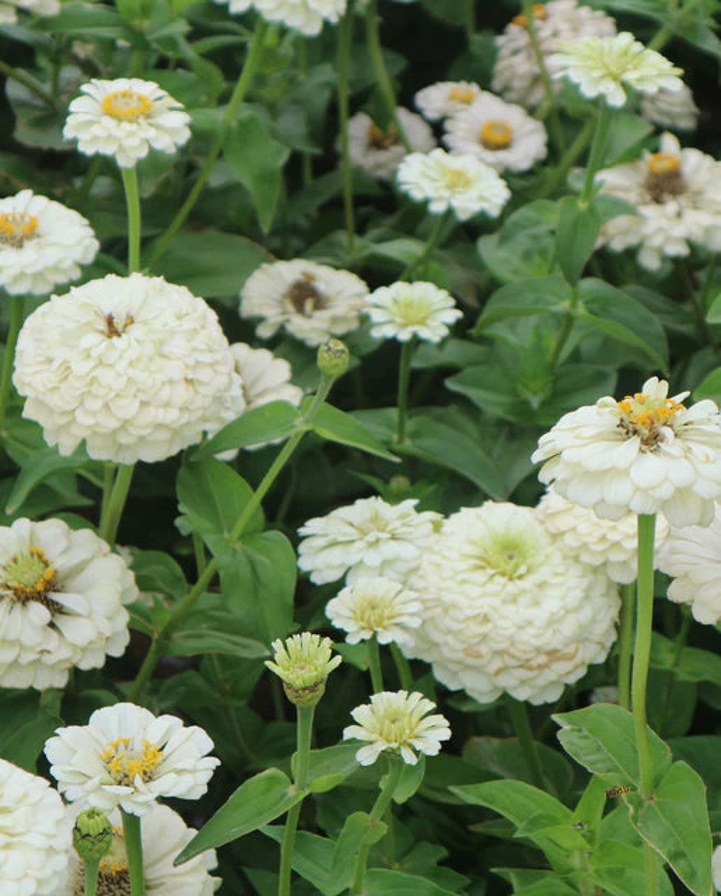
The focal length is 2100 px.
* **the yellow-centered white flower near (129, 759) real-world length (cm):** 6
* **the yellow flower center near (130, 760) width (cm):** 2
